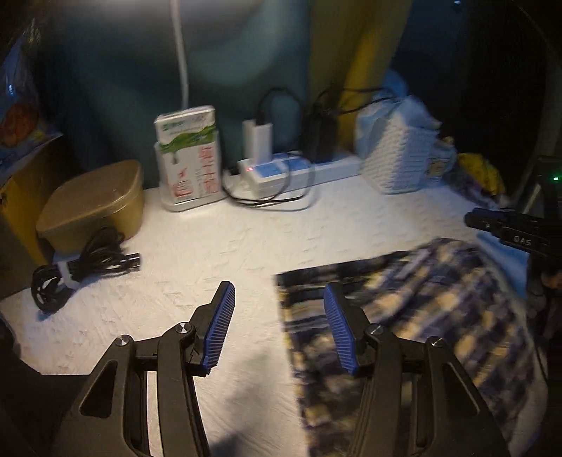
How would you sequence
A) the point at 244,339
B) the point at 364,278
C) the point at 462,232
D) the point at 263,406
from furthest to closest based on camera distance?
the point at 462,232 → the point at 364,278 → the point at 244,339 → the point at 263,406

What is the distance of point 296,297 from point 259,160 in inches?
7.96

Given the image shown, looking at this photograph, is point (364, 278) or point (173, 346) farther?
point (364, 278)

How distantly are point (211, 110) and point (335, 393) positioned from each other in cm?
27.5

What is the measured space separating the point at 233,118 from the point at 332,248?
212 millimetres

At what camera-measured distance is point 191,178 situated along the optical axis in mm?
238

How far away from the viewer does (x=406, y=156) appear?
0.870 ft

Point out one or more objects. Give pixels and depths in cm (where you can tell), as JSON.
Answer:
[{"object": "green-and-white milk carton", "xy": [188, 158], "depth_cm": 22.1}, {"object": "tan lidded oval box", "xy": [95, 204], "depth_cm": 17.3}, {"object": "coiled black cable", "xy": [81, 271]}, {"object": "tabletop", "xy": [197, 253], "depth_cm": 21.2}]

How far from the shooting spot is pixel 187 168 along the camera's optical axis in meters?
0.229

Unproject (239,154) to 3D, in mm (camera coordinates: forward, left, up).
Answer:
(307, 62, 118)

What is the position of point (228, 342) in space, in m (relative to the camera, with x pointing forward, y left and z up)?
(0.150, 0.041, -0.086)

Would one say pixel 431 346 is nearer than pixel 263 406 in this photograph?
Yes

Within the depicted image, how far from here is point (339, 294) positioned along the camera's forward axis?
10.1 centimetres

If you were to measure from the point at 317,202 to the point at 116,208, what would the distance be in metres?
0.245

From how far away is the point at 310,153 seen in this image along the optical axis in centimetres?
30.0

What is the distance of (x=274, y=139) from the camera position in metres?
0.297

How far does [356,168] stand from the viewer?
33.2cm

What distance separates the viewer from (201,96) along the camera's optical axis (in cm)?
22.3
